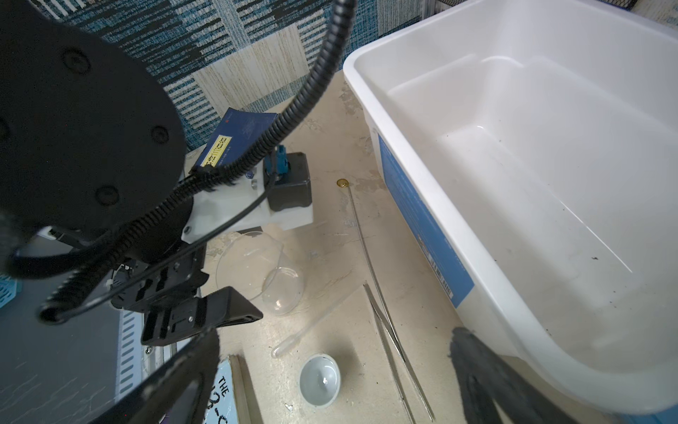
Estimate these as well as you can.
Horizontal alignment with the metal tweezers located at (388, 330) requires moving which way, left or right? Right
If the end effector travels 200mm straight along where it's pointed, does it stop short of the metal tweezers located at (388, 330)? No
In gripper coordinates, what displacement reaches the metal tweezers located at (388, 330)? Right 65mm, down 158mm, forward 128mm
